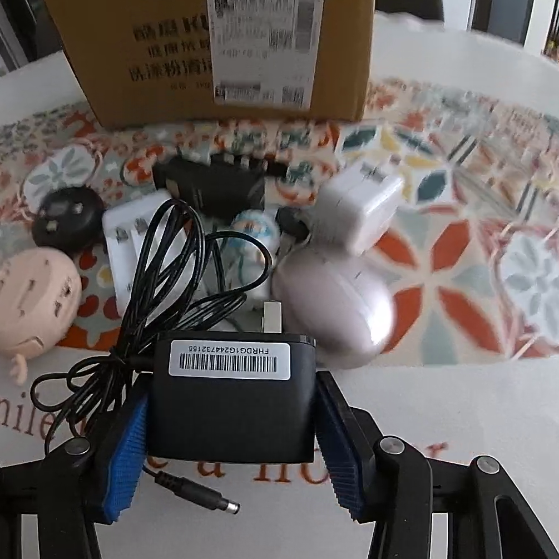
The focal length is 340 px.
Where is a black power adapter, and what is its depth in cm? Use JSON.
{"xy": [229, 396], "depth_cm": 9.9}
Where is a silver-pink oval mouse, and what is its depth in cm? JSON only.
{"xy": [335, 296], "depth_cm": 14.2}
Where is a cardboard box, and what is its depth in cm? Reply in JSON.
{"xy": [134, 28], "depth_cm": 18.5}
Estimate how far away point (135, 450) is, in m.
0.09
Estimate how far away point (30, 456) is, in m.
0.15
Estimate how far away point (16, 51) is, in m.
1.17
